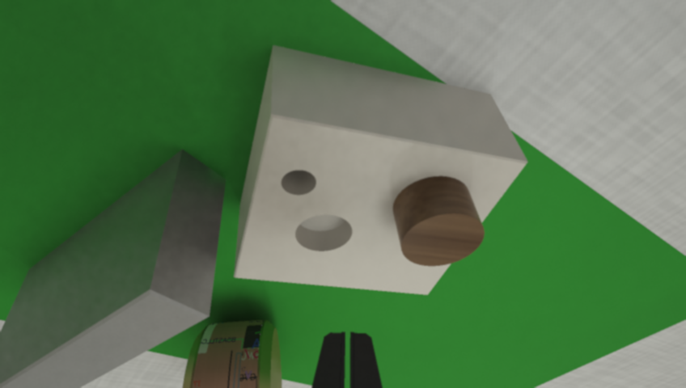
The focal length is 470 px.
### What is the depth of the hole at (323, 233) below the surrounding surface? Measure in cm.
0.8

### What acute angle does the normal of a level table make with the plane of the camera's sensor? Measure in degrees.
44

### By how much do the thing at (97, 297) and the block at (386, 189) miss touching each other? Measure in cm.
0.7

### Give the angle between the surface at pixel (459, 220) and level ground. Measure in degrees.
0

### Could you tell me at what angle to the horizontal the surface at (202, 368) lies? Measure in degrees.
83

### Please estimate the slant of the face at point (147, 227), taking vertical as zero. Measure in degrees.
0

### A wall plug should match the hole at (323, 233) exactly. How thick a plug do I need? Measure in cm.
1.7

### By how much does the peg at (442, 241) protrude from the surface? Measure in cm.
1.4

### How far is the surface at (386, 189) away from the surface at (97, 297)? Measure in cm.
8.8

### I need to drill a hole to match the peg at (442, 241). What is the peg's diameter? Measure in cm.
2.3

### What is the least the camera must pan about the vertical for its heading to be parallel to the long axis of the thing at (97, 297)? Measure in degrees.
57

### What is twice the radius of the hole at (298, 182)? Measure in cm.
0.9

